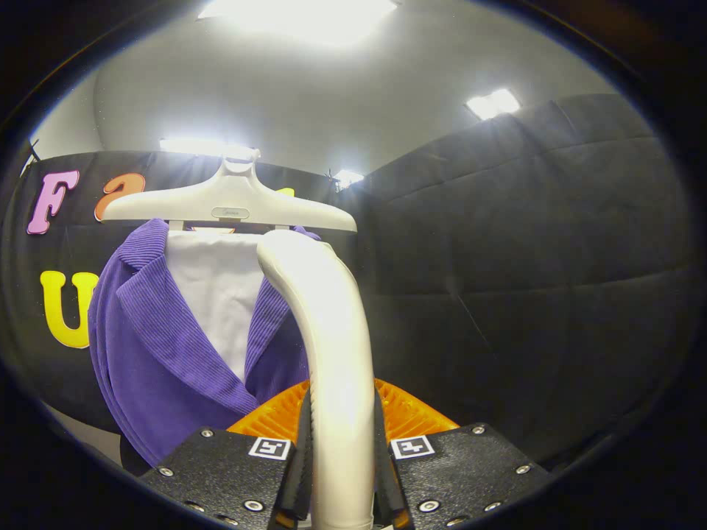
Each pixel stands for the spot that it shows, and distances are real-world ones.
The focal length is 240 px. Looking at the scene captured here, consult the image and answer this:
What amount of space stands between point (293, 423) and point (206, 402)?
0.609 ft

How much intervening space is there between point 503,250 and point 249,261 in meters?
0.531

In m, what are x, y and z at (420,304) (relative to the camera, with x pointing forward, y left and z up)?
(0.693, -0.202, -0.133)

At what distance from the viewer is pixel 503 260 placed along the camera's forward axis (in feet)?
1.615

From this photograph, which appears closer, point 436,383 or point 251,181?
point 251,181

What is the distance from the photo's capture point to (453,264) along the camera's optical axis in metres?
0.614

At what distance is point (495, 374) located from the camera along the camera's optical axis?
0.476 metres

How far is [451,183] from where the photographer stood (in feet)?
2.071

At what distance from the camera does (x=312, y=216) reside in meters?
0.343

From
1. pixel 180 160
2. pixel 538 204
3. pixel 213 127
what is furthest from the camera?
pixel 213 127

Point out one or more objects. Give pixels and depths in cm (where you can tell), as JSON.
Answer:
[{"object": "purple jacket", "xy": [157, 346], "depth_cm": 16.2}, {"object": "garment steamer", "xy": [334, 353], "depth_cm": 10.8}, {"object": "hanger", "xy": [229, 205]}]

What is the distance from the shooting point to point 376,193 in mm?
907

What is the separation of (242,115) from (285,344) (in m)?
2.351

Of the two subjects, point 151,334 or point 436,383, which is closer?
point 151,334

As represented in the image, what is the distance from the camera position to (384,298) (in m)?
0.821

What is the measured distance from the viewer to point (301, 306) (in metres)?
0.119

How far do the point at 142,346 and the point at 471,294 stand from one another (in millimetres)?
656

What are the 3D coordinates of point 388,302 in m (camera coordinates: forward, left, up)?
(0.803, -0.119, -0.146)
